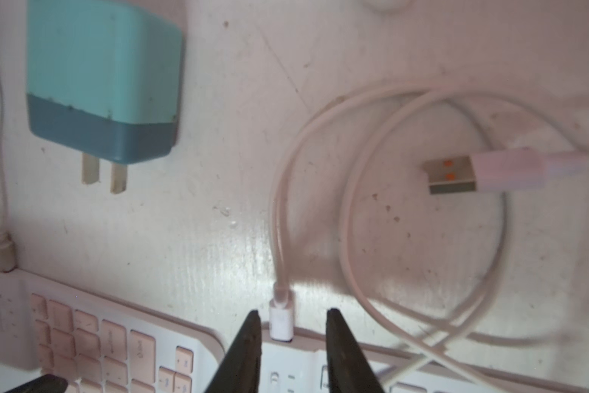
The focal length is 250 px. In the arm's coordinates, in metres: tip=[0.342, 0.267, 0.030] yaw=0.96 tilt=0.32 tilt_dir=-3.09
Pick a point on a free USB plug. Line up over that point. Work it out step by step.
Free USB plug: pixel (453, 174)
Spot straight below the gripper: (305, 294)
Gap right in the image ≈ 0.051 m
Gap up in the image ≈ 0.053 m
Image right, in the arm's axes = (cos(yaw), sin(yaw)) = (cos(0.96), sin(0.96)) = (0.574, 0.819)
Image up, in the arm's axes = (-sin(yaw), cos(yaw)) = (-0.819, 0.574)
Move = gap right × image right + gap up × image up = 0.051 × (0.574, 0.819) + 0.053 × (-0.819, 0.574) = (-0.014, 0.072) m
New position = tip + move = (0.342, 0.267) + (-0.014, 0.072) = (0.328, 0.339) m
Length of the move = √((-0.014)² + 0.072²) = 0.073 m
Lined up already (within 0.02 m)? 0.073 ≥ 0.02, so no
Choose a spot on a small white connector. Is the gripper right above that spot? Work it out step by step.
Small white connector: pixel (281, 322)
Spot straight below the gripper: (305, 294)
Gap right in the image ≈ -0.011 m
Gap up in the image ≈ -0.011 m
Image right, in the arm's axes = (cos(yaw), sin(yaw)) = (cos(0.96), sin(0.96)) = (0.574, 0.819)
Image up, in the arm's axes = (-sin(yaw), cos(yaw)) = (-0.819, 0.574)
Move = gap right × image right + gap up × image up = -0.011 × (0.574, 0.819) + (-0.011) × (-0.819, 0.574) = (0.003, -0.015) m
New position = tip + move = (0.342, 0.267) + (0.003, -0.015) = (0.345, 0.252) m
Length of the move = √(0.003² + (-0.015)²) = 0.015 m
Lined up (within 0.02 m)? 0.015 < 0.02, so yes
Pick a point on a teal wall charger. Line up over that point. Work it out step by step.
Teal wall charger: pixel (103, 70)
Spot straight below the gripper: (305, 294)
Gap right in the image ≈ -0.058 m
Gap up in the image ≈ 0.084 m
Image right, in the arm's axes = (cos(yaw), sin(yaw)) = (cos(0.96), sin(0.96)) = (0.574, 0.819)
Image up, in the arm's axes = (-sin(yaw), cos(yaw)) = (-0.819, 0.574)
Move = gap right × image right + gap up × image up = -0.058 × (0.574, 0.819) + 0.084 × (-0.819, 0.574) = (-0.102, 0.001) m
New position = tip + move = (0.342, 0.267) + (-0.102, 0.001) = (0.240, 0.268) m
Length of the move = √((-0.102)² + 0.001²) = 0.102 m
Lined up already (within 0.02 m)? 0.102 ≥ 0.02, so no
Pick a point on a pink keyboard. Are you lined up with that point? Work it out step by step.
Pink keyboard: pixel (103, 348)
Spot straight below the gripper: (305, 294)
Gap right in the image ≈ -0.111 m
Gap up in the image ≈ -0.044 m
Image right, in the arm's axes = (cos(yaw), sin(yaw)) = (cos(0.96), sin(0.96)) = (0.574, 0.819)
Image up, in the arm's axes = (-sin(yaw), cos(yaw)) = (-0.819, 0.574)
Move = gap right × image right + gap up × image up = -0.111 × (0.574, 0.819) + (-0.044) × (-0.819, 0.574) = (-0.028, -0.116) m
New position = tip + move = (0.342, 0.267) + (-0.028, -0.116) = (0.314, 0.151) m
Length of the move = √((-0.028)² + (-0.116)²) = 0.119 m
Lined up (within 0.02 m)? 0.119 ≥ 0.02, so no
